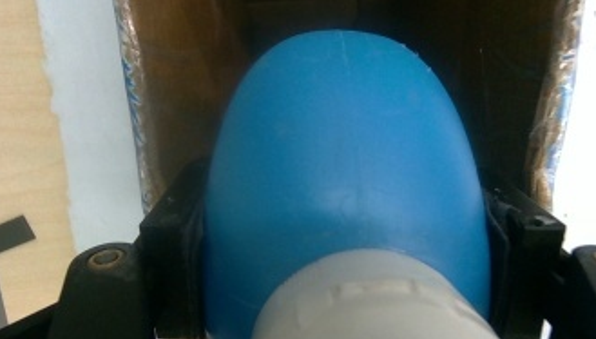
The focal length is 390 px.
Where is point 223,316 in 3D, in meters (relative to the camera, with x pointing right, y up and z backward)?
(-0.014, -0.028, -0.075)

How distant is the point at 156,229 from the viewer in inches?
2.80

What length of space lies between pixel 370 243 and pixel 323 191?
12 millimetres

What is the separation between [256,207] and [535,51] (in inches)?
3.05

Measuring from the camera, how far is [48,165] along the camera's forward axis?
286mm

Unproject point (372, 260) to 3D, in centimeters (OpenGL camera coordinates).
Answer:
(1.2, -1.4, -6.2)

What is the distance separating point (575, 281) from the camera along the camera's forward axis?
0.067 m

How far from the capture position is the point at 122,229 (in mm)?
289

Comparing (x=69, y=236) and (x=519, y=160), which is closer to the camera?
(x=519, y=160)

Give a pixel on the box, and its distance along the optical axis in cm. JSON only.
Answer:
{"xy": [182, 75], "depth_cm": 11.8}

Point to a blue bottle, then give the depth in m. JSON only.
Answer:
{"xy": [345, 164], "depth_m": 0.071}

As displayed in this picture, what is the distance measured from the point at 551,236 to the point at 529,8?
0.059m

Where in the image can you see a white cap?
(381, 319)

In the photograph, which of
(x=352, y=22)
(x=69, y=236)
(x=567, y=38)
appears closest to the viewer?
(x=567, y=38)

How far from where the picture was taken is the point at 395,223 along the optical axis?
0.226 feet

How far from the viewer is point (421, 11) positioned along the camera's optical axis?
0.184 meters

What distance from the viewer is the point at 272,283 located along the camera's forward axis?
0.069 meters

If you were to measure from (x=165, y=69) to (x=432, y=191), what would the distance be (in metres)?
0.076

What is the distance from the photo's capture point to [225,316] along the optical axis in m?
0.074

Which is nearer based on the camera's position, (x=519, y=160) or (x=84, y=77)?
(x=519, y=160)
